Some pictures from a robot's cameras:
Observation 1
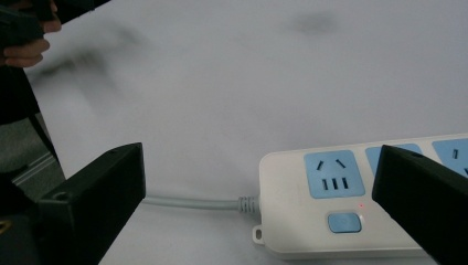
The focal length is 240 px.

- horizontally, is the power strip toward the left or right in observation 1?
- right
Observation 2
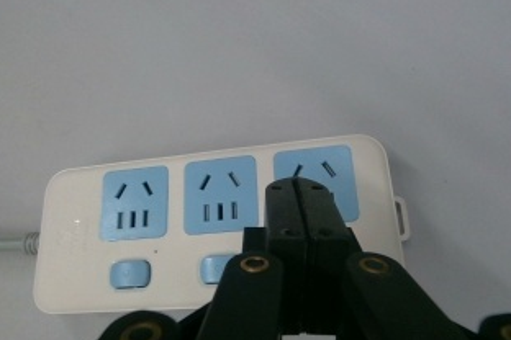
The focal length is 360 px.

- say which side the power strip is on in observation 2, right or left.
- left
